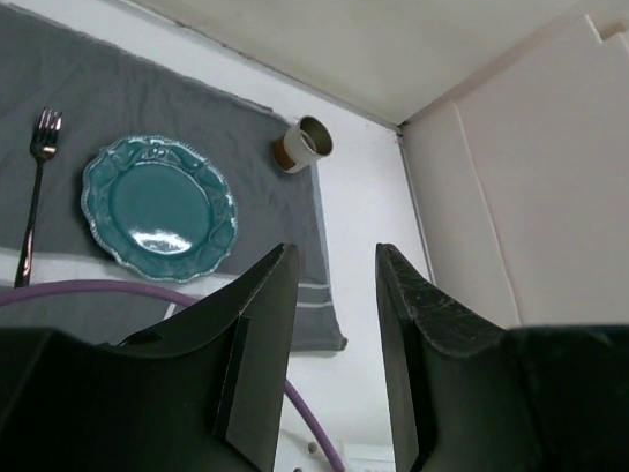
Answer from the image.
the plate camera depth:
0.585 m
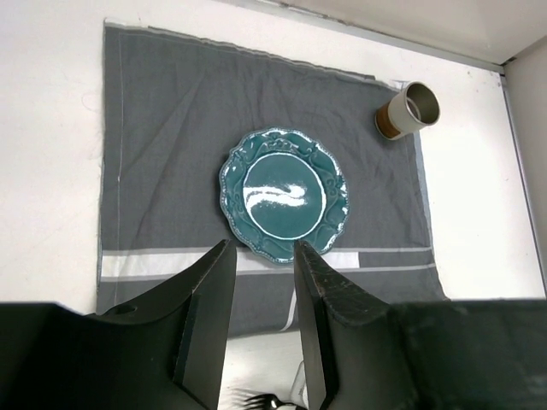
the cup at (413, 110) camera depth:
0.575 m
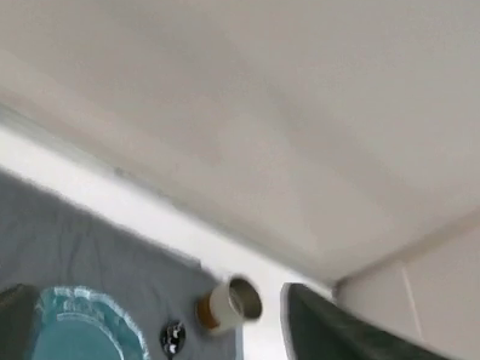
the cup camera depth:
0.716 m
